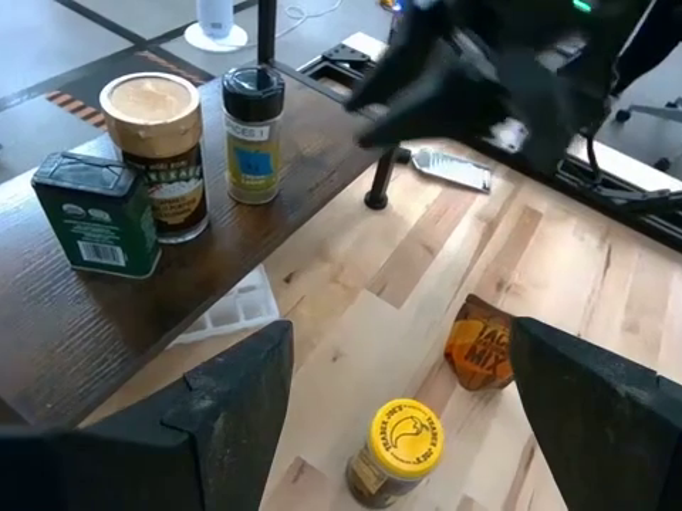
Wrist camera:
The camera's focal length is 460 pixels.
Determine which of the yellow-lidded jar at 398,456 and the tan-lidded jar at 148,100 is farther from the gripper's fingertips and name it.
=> the tan-lidded jar
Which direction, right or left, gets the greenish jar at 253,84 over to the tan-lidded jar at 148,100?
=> left
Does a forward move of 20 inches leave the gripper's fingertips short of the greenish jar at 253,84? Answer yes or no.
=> no
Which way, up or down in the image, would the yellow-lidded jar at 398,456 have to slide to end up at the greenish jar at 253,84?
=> up
